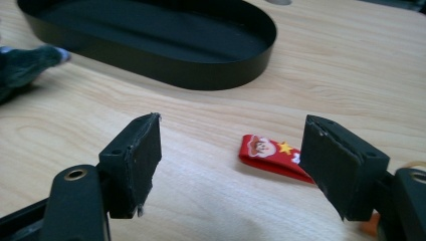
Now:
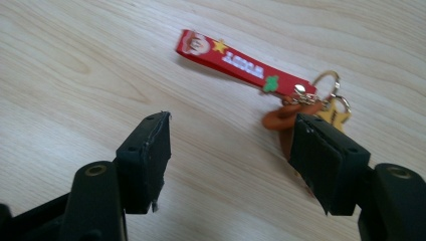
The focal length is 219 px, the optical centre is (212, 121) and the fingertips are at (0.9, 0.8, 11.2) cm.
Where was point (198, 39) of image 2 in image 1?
[263, 142]
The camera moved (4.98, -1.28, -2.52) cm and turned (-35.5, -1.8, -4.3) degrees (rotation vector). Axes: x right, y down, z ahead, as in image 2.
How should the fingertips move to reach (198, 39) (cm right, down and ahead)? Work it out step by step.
Same point in image 1: (263, 142)
Lens distortion: small
Without the rotation = (263, 142) rotated by (35.5, 1.8, 4.3) degrees = (282, -1)
Parallax in x = 282 - 198 = 84 px
Pixels from centre = 282 - 212 = 70 px
Depth = (focal length * move right - pixels from centre * move ahead) / parallax = (219 * 4.98 - 70 * (-2.52)) / 84 = (1090.62 - (-176.4)) / 84 = 1267.02 / 84 = 15.1 cm
Right of the camera = (x - centre x) * depth / focal length = (198 - 212) * 15.1 / 219 = -1.0 cm
Down from the camera = (y - centre y) * depth / focal length = (39 - 121) * 15.1 / 219 = -5.7 cm
Offset = (right, down, depth) - fingertips = (-1.0, -5.7, 15.1) - (0.9, 0.8, 11.2) = (-1.9, -6.5, 3.9) cm
Would closing now pinch that exact spot? no
